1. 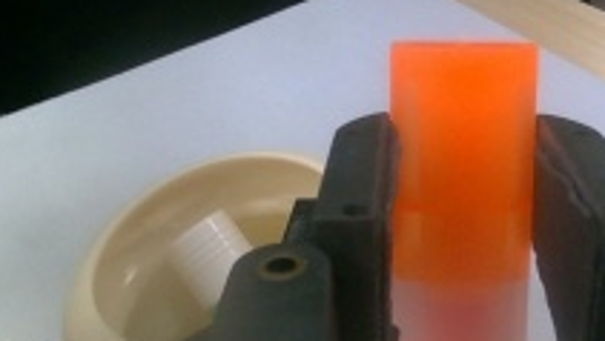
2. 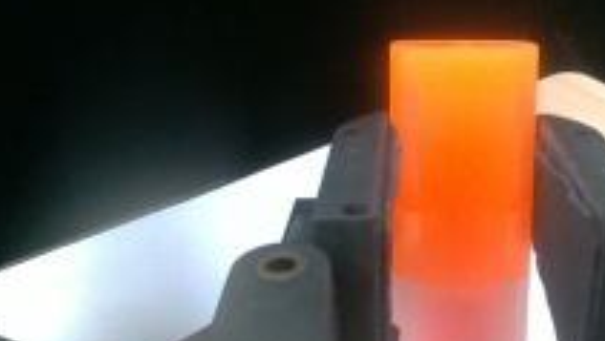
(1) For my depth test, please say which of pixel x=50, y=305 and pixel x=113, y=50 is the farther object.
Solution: pixel x=113, y=50
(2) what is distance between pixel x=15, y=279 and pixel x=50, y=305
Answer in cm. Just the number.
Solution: 4.4
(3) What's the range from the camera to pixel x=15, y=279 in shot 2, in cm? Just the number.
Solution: 45.6
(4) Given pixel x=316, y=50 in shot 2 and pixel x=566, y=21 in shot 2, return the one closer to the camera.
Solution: pixel x=316, y=50 in shot 2
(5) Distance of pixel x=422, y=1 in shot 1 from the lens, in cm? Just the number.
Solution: 49.2
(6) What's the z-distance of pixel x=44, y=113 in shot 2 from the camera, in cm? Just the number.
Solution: 77.6
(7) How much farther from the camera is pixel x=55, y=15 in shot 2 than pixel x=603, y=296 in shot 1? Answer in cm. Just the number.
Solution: 66.7
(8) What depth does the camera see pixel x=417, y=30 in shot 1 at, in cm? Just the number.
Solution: 45.9
